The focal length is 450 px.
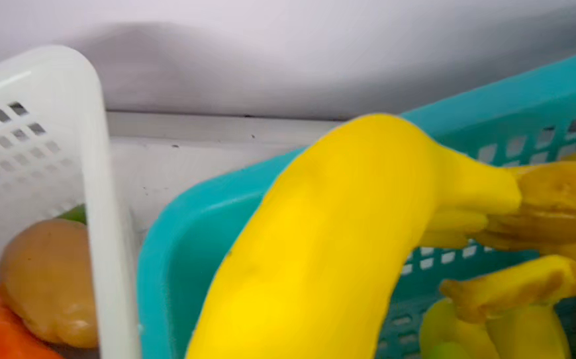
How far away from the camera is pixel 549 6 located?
0.716 feet

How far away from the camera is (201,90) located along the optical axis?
304mm

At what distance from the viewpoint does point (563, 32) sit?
0.749 ft

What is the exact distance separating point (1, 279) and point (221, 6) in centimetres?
18.4

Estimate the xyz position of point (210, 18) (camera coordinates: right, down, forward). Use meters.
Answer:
(-0.044, -0.081, 0.256)

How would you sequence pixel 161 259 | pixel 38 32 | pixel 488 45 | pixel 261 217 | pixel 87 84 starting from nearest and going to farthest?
pixel 261 217 < pixel 161 259 < pixel 87 84 < pixel 488 45 < pixel 38 32

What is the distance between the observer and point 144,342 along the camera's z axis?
0.147m

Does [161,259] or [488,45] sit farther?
[488,45]

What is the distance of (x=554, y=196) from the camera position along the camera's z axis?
129mm

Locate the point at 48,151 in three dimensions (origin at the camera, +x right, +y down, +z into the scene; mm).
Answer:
(-139, -14, 252)

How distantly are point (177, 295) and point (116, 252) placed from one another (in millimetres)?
28

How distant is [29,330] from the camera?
0.219m

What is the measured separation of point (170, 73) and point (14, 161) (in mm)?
109

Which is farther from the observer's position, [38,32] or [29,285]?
[38,32]

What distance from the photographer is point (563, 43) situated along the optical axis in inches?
9.21

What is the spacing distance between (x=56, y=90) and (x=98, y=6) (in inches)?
2.54

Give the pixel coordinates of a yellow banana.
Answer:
[283,340]

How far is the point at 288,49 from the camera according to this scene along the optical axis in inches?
10.42
